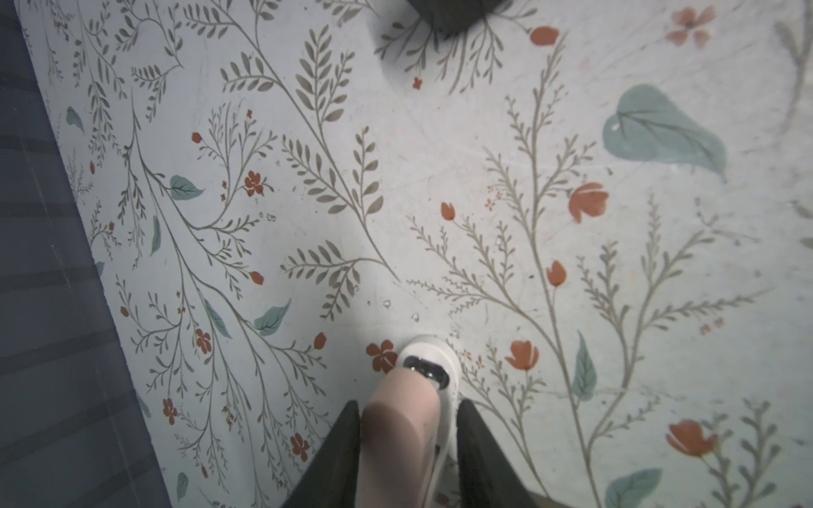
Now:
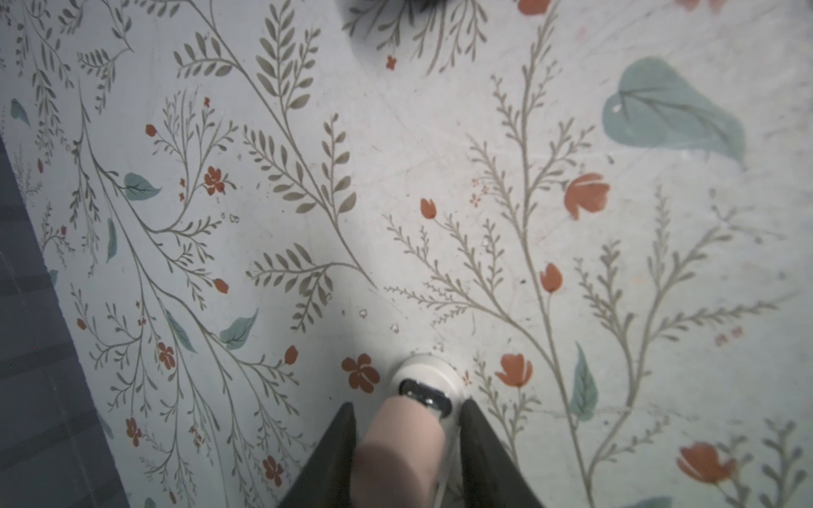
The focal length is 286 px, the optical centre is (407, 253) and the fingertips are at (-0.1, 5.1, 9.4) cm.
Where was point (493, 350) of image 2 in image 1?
[504, 337]
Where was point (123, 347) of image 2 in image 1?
[163, 333]
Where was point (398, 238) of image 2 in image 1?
[420, 236]
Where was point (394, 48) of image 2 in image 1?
[420, 70]
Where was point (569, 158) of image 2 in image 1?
[573, 169]
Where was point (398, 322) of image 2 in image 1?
[418, 311]
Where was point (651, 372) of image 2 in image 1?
[644, 357]
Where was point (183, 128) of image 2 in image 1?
[226, 137]
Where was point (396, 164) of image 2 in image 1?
[419, 172]
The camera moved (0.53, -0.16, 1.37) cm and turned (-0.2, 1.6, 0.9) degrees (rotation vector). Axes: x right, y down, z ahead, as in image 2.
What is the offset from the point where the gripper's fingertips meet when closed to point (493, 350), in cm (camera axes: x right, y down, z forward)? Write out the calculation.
Match in image 1: (504, 337)
Lens distortion: small
Without the rotation = (504, 337) rotated by (0.2, -1.6, -0.9) degrees = (496, 334)
Shift in y = 334 − 350 = -16 px
Pixels from centre = 334 − 253 = 81 px
Depth = (focal length × move down − pixels from centre × move ahead) ÷ shift = (286 × (-0.16) − 81 × 1.37) ÷ (-16) = (-45.76 − 110.97) ÷ (-16) = -156.73 ÷ (-16) = 9.8 cm
Right of the camera ≈ 3.0 cm
Down from the camera ≈ 3.1 cm
From the fingertips = (right, down, depth) − fingertips = (3.0, 3.1, 9.8) − (-0.1, 5.1, 9.4) = (3.1, -2.0, 0.4) cm
If I closed now, would that point be between the fingertips? maybe
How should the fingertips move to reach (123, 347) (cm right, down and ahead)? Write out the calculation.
Match in image 1: (163, 333)
Lens distortion: small
Without the rotation = (163, 333) rotated by (0.2, -1.6, -0.9) degrees = (150, 338)
Shift in x = 150 − 123 = 27 px
Pixels from centre = 150 − 407 = -257 px
Depth = (focal length × move right − pixels from centre × move ahead) ÷ shift = (286 × 0.53 − (-257) × 1.37) ÷ 27 = (151.58 − (-352.09)) ÷ 27 = 503.67 ÷ 27 = 18.7 cm
Right of the camera ≈ -18.6 cm
Down from the camera ≈ 5.7 cm
From the fingertips = (right, down, depth) − fingertips = (-18.6, 5.7, 18.7) − (-0.1, 5.1, 9.4) = (-18.5, 0.6, 9.3) cm
If I closed now, would that point be between the fingertips? no
